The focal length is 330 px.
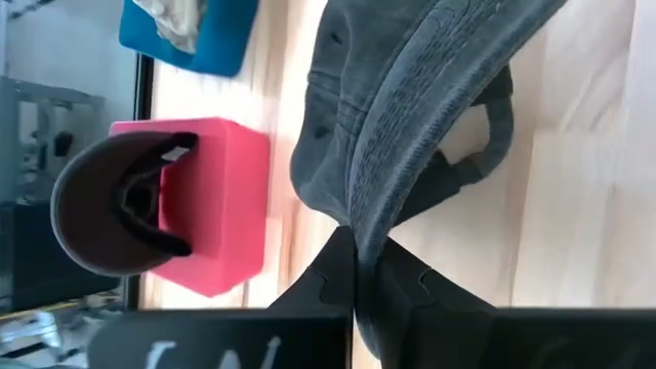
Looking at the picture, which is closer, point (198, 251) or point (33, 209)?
point (198, 251)

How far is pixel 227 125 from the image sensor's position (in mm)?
353

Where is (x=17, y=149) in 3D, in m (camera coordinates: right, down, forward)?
(-1.987, -0.242, 2.085)

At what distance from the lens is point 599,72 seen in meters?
0.22

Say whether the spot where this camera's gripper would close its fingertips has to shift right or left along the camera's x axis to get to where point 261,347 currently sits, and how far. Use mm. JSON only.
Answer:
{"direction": "left", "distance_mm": 17}

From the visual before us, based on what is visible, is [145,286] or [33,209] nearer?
[145,286]

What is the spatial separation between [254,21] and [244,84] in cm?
7.7

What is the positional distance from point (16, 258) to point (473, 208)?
237.5 centimetres

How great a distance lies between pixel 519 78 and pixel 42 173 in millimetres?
3020

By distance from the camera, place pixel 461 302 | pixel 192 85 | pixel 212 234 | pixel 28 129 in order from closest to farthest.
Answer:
pixel 461 302 → pixel 212 234 → pixel 192 85 → pixel 28 129

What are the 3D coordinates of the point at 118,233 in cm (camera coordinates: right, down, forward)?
(-26.3, 5.7, 40.7)

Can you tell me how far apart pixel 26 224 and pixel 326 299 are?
242.5cm

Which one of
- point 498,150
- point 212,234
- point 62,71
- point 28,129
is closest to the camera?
point 498,150

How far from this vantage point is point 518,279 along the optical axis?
0.25 m

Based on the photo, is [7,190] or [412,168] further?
[7,190]

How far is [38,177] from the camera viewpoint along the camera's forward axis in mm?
2309

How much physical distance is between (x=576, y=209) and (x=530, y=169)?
0.131 feet

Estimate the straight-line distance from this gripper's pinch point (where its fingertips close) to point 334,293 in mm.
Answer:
47

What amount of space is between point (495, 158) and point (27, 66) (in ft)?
14.63

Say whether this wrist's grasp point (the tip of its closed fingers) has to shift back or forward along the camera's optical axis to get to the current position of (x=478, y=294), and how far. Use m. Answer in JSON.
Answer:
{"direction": "forward", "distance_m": 0.154}

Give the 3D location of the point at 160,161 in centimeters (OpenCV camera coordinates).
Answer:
(-20.3, -3.1, 39.3)

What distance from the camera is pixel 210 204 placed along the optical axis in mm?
366

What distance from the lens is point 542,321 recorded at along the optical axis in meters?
0.03

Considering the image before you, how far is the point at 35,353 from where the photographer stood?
2.64 meters

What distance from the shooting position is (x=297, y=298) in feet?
0.20

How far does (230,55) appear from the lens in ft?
1.30

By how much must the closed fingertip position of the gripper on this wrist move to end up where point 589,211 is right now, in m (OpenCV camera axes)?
(0.167, -0.002, 0.114)
